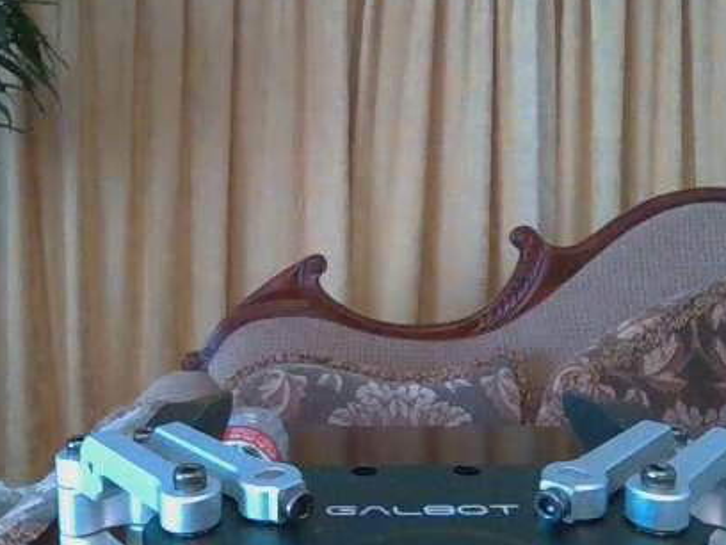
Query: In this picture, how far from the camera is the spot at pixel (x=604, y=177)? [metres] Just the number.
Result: 2.385
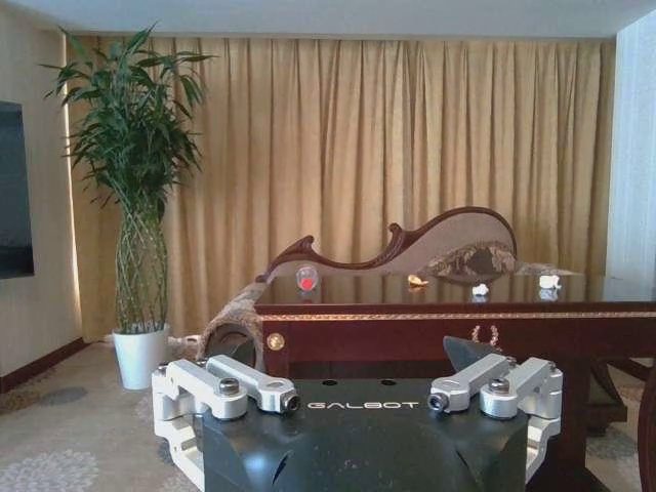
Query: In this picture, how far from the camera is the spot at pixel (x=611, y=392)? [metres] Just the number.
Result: 1.812
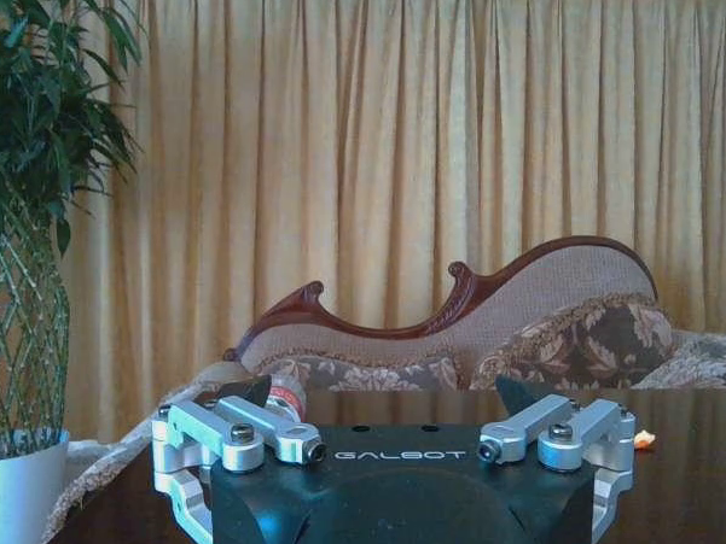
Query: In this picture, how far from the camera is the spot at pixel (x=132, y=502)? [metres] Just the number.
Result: 0.358
